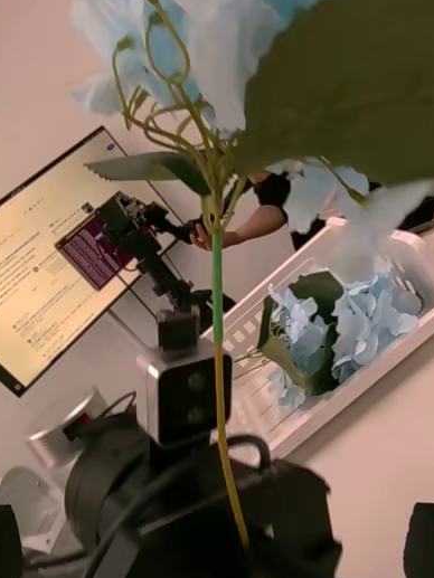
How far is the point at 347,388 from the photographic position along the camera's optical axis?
1.763 ft

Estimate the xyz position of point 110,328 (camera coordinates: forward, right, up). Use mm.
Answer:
(2325, -570, -210)

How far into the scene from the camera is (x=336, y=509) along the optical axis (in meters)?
0.465

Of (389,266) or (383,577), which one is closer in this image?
(383,577)

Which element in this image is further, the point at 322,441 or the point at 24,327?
the point at 24,327

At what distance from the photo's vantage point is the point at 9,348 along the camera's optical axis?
1742 mm

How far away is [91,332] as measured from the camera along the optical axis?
2313 mm

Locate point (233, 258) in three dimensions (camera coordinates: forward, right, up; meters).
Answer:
(2.421, 0.087, 0.163)

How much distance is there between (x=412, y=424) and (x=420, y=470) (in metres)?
0.059

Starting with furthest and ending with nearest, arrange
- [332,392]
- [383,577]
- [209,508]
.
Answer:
1. [332,392]
2. [383,577]
3. [209,508]

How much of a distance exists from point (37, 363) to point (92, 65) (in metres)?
1.378

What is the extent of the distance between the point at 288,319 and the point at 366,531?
26.8cm

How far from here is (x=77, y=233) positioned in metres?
1.945

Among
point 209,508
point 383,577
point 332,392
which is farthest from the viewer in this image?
point 332,392

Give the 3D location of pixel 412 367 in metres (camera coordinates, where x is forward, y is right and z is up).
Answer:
(0.548, 0.242, -0.098)

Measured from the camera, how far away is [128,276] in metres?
2.061

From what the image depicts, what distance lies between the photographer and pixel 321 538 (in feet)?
0.647

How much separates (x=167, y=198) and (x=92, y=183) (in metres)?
0.403

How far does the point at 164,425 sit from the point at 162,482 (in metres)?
0.023

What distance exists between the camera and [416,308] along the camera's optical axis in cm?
57.6

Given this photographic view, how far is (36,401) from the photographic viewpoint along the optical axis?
92.60 inches

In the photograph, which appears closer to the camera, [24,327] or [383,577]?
[383,577]

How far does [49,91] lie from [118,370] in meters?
1.444
